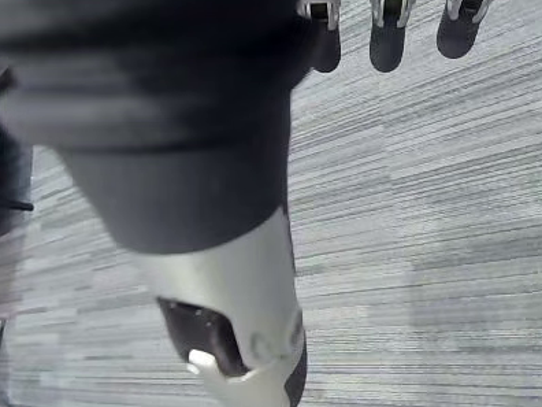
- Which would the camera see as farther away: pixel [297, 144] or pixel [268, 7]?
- The farther one is pixel [297, 144].
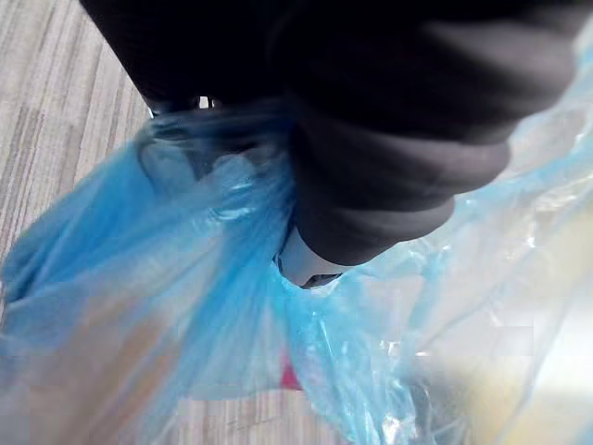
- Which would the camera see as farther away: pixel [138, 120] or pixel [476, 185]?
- The farther one is pixel [138, 120].
